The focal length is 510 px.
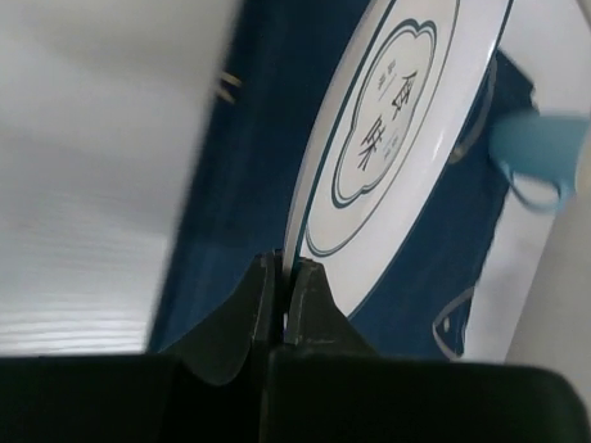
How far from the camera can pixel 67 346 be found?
27.6 centimetres

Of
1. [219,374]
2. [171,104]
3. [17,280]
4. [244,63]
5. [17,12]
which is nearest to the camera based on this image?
[219,374]

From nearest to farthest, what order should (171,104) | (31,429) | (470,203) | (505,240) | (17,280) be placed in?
(31,429) → (17,280) → (171,104) → (470,203) → (505,240)

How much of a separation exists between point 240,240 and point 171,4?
0.498 ft

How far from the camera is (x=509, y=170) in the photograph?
56.6cm

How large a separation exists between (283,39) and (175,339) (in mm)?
203

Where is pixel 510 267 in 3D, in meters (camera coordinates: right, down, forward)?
(0.320, 0.069, 0.743)

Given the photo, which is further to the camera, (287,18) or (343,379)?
(287,18)

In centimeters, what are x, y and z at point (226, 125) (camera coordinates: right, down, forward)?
(-4.1, -5.8, 30.7)

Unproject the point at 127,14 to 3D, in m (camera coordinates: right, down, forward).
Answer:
(-0.083, -0.102, 0.248)

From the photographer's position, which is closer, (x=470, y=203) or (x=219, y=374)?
(x=219, y=374)

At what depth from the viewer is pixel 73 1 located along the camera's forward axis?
22.9 cm

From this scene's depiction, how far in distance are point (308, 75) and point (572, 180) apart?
0.328m

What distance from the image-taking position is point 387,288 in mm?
497

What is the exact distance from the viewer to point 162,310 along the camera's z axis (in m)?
0.312

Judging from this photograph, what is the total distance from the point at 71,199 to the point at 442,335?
499 millimetres

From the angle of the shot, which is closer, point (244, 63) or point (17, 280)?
point (17, 280)

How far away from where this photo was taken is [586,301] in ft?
2.784

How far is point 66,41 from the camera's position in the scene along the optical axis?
0.760 ft

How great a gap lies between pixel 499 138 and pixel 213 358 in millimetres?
553

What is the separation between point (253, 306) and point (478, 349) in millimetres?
718

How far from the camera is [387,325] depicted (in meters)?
0.518

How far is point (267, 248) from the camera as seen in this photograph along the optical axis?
1.185ft
